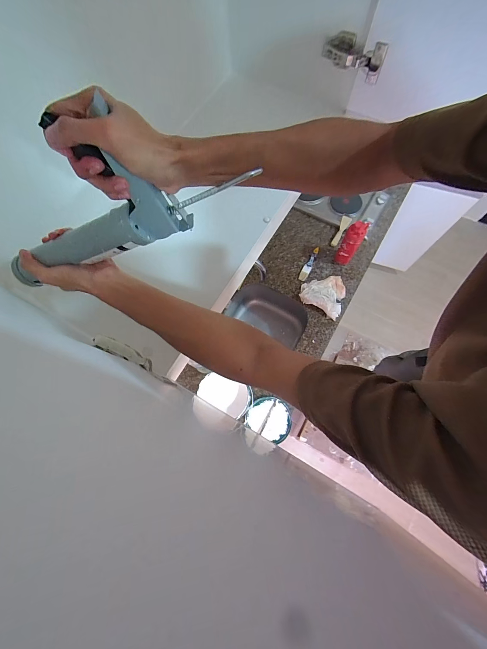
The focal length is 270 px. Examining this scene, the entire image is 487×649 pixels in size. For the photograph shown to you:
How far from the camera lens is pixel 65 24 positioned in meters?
0.43

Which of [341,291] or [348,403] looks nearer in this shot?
[348,403]

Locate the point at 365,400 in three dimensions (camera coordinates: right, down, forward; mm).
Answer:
(106, 67, 237)

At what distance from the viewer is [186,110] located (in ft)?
2.12

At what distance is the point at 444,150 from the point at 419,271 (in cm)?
228.9

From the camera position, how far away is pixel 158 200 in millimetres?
303

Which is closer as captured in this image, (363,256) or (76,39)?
(76,39)

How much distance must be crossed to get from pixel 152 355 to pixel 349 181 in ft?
1.27

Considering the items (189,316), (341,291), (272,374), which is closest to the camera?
(272,374)

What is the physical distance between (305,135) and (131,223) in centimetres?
22.3

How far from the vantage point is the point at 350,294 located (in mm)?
1212

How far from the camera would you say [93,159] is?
0.26m

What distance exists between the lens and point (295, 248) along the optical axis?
1307 millimetres

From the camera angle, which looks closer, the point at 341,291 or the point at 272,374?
the point at 272,374

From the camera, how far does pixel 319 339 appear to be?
3.799ft

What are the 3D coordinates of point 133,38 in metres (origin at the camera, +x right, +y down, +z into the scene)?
(-0.185, -0.479, 0.454)

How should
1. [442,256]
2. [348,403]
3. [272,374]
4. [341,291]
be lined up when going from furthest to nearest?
[442,256] > [341,291] > [272,374] > [348,403]

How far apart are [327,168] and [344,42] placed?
433 millimetres

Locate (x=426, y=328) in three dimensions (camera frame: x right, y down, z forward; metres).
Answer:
(1.428, 0.029, 2.119)

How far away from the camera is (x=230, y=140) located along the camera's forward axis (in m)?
0.28

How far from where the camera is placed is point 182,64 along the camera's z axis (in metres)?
0.52

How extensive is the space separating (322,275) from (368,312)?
47.14 inches

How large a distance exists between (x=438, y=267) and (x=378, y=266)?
0.44 meters
